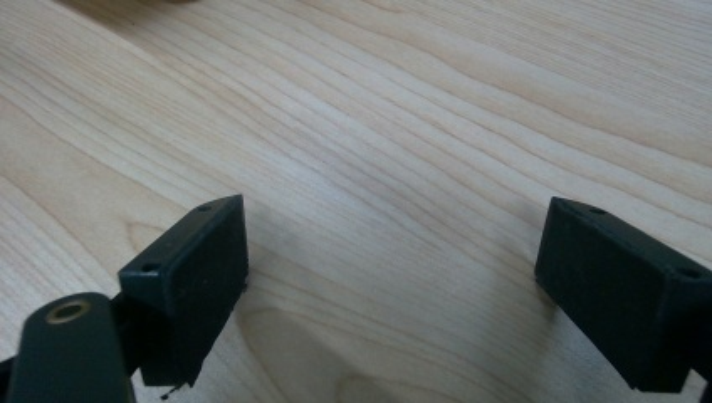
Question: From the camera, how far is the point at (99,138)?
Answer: 12.6 centimetres

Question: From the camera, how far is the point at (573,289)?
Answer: 7.9 centimetres

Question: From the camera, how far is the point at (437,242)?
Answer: 10.8 centimetres

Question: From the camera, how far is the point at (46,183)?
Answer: 11.8 centimetres

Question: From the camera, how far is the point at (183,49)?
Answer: 14.5 centimetres

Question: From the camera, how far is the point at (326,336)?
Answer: 9.6 centimetres

